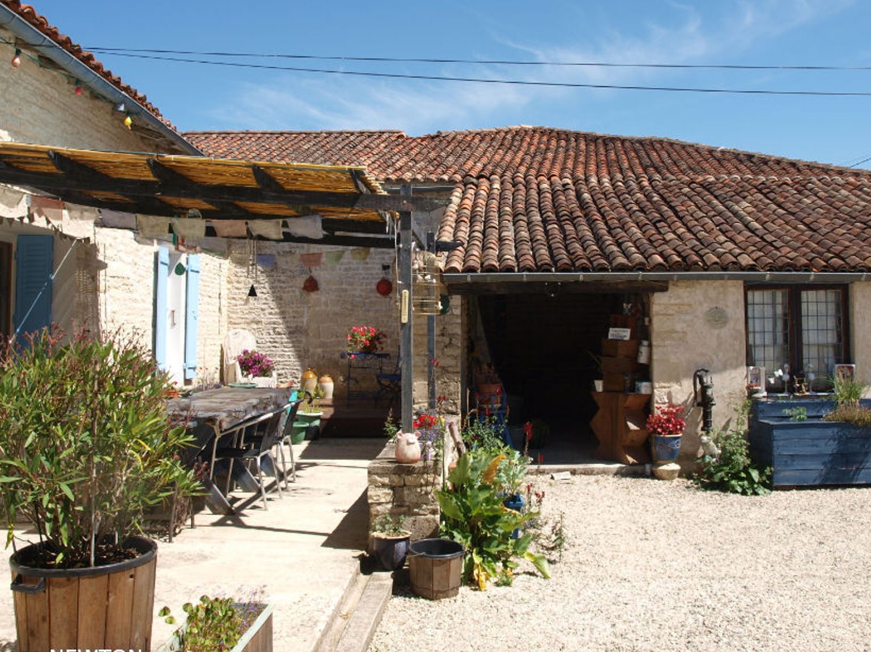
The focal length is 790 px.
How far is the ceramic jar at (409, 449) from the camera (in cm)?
573.8
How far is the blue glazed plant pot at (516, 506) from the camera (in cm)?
646.5
